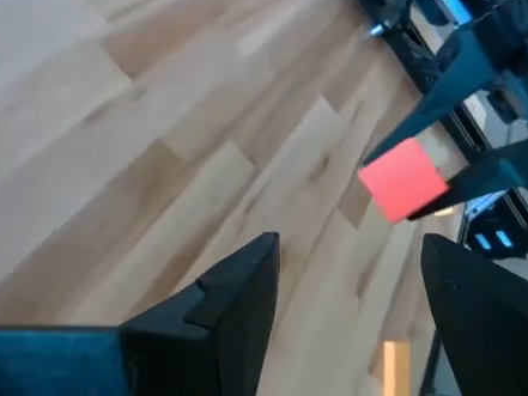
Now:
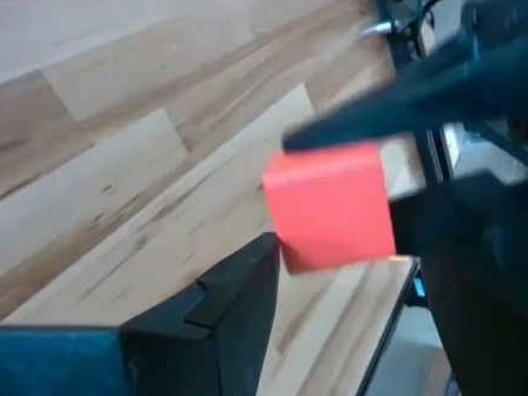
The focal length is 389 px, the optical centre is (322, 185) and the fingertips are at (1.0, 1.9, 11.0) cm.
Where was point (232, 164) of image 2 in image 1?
[286, 166]
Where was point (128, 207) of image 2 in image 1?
[226, 209]
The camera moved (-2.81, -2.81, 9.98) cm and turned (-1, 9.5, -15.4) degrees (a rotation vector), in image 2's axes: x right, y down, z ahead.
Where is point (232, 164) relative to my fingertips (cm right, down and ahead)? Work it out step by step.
Same point in image 1: (286, 166)
Lens distortion: small
Without the rotation = (286, 166) rotated by (1, -9.5, 15.4) degrees = (228, 141)
Parallax in y = 141 - 164 = -23 px
Pixels from centre = 141 - 185 = -44 px
Depth = (focal length * move down - pixels from centre * move ahead) / parallax = (389 * (-2.81) - (-44) * 9.98) / (-23) = (-1093.09 - (-439.12)) / (-23) = -653.97 / (-23) = 28.4 cm
Right of the camera = (x - centre x) * depth / focal length = (232 - 322) * 28.4 / 389 = -6.6 cm
Down from the camera = (y - centre y) * depth / focal length = (164 - 185) * 28.4 / 389 = -1.5 cm
Offset = (right, down, depth) - fingertips = (-6.6, -1.5, 28.4) - (1.0, 1.9, 11.0) = (-7.6, -3.4, 17.4) cm
Is that point where the fingertips would close? no
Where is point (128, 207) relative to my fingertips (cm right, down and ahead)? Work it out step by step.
Same point in image 1: (226, 209)
Lens distortion: small
Without the rotation = (226, 209) rotated by (1, -9.5, 15.4) degrees = (153, 167)
Parallax in y = 167 - 207 = -40 px
Pixels from centre = 167 - 185 = -18 px
Depth = (focal length * move down - pixels from centre * move ahead) / parallax = (389 * (-2.81) - (-18) * 9.98) / (-40) = (-1093.09 - (-179.64)) / (-40) = -913.45 / (-40) = 22.8 cm
Right of the camera = (x - centre x) * depth / focal length = (128 - 322) * 22.8 / 389 = -11.4 cm
Down from the camera = (y - centre y) * depth / focal length = (207 - 185) * 22.8 / 389 = 1.3 cm
Offset = (right, down, depth) - fingertips = (-11.4, 1.3, 22.8) - (1.0, 1.9, 11.0) = (-12.4, -0.6, 11.8) cm
Is that point where the fingertips would close? no
